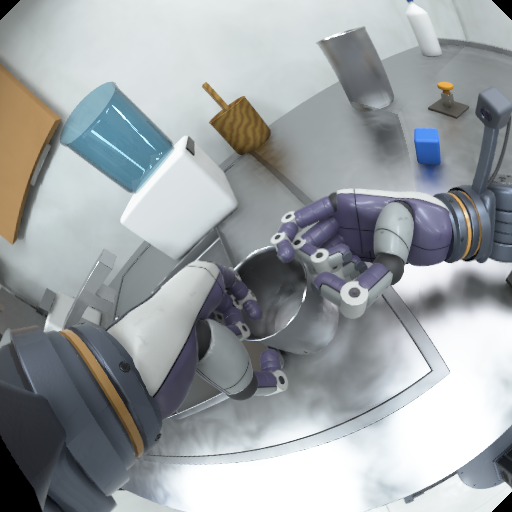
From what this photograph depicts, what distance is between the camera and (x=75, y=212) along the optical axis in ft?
2.789

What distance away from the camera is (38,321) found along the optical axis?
96.9cm

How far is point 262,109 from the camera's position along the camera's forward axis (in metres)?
0.831

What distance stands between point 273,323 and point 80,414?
29.0 centimetres

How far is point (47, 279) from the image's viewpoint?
1.015 m

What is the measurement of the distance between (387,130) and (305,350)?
49.9cm

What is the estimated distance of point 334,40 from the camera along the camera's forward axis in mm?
292

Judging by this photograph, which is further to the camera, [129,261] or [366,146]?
[129,261]

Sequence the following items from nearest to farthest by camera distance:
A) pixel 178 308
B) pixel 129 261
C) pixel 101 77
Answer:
pixel 178 308 < pixel 101 77 < pixel 129 261

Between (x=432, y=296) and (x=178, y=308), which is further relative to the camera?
(x=432, y=296)

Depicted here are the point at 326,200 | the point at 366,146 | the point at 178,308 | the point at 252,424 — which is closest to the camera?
the point at 178,308

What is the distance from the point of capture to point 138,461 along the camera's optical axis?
0.280 metres

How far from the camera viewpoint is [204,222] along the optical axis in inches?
21.47

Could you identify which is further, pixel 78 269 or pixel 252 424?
pixel 78 269

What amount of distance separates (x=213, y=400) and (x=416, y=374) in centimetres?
27.8

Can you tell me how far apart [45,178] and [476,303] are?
1550 millimetres

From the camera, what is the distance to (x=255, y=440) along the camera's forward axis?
215 millimetres

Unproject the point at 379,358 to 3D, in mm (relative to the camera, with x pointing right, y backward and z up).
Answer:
(143, -194, -119)

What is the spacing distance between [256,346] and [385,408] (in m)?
0.205

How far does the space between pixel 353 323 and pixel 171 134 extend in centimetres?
99.8

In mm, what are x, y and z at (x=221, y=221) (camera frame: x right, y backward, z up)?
(-95, -566, 95)

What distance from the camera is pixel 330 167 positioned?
416 millimetres

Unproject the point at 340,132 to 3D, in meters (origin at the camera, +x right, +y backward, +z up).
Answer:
(0.228, -0.465, 0.333)
